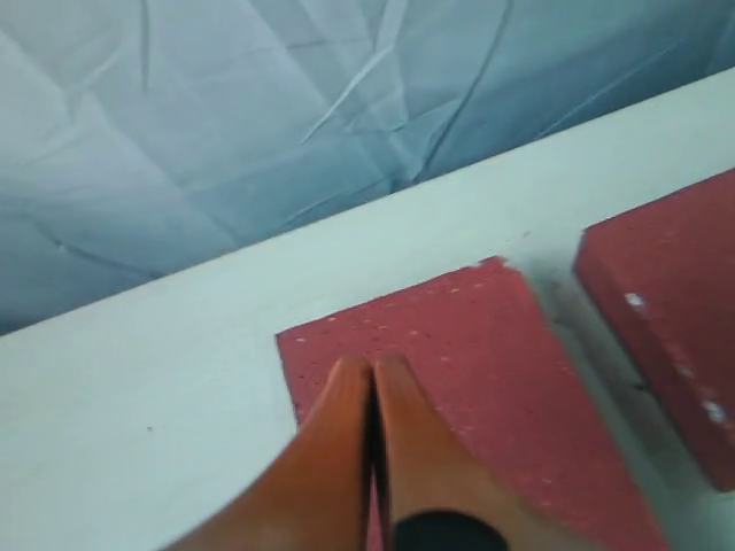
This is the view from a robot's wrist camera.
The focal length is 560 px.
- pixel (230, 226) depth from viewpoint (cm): 40
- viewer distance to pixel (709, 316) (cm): 23
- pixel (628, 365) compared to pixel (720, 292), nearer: pixel (720, 292)
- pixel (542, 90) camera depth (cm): 38
